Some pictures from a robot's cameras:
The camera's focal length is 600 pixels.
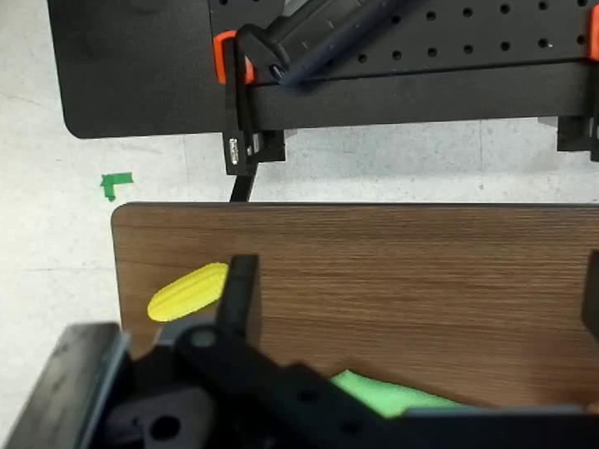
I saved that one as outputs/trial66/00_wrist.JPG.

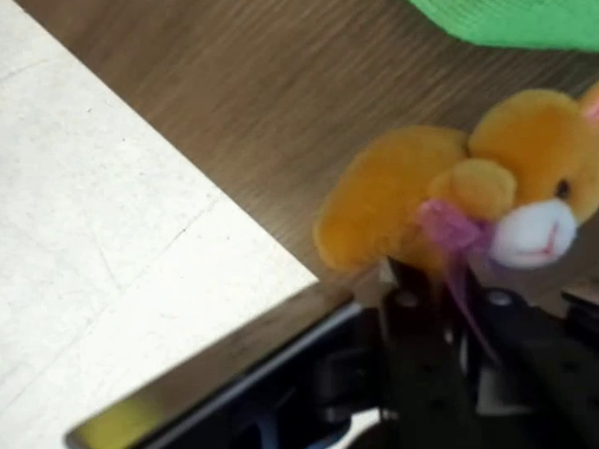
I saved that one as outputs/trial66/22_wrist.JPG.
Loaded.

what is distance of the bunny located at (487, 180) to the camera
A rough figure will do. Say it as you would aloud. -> fourteen centimetres
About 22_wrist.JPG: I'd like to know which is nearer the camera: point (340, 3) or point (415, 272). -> point (415, 272)
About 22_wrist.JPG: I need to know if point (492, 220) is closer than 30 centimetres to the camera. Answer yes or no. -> yes
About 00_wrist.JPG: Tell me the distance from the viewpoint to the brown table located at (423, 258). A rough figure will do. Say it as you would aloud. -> fifty-two centimetres
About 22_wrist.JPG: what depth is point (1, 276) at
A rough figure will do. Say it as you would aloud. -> one hundred twenty-three centimetres
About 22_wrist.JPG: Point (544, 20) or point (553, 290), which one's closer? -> point (544, 20)
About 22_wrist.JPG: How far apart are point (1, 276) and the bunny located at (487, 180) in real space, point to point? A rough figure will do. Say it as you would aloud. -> one hundred twenty-seven centimetres
